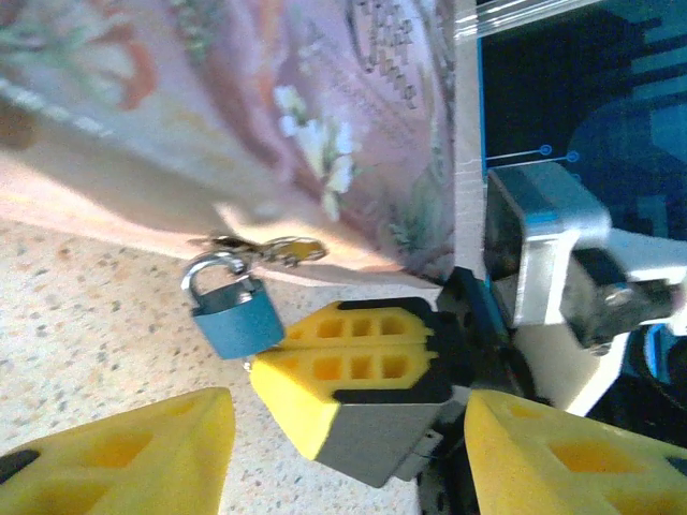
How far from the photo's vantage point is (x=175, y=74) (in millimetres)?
78

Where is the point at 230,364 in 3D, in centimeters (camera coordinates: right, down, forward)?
(-5.3, 5.0, 19.3)

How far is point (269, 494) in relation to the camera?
21.2 cm

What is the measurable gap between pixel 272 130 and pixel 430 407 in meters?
0.096

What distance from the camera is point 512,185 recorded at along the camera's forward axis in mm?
130

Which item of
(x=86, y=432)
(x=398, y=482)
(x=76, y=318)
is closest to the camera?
(x=86, y=432)

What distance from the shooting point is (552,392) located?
144 millimetres

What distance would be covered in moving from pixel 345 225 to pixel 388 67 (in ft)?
0.230

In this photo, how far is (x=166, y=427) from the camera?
0.071 m

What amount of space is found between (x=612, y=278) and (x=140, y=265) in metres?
0.155

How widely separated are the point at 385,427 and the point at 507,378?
0.048 m

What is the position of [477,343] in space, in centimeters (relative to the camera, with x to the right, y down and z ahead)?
(5.1, 3.3, 16.1)

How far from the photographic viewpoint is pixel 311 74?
0.369ft

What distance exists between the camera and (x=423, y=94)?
18.3 cm

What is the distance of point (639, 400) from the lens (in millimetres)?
166

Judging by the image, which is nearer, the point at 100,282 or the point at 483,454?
the point at 483,454

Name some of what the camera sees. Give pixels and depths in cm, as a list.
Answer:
- padlock (233, 313): 13.2 cm

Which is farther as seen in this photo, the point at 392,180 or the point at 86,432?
the point at 392,180
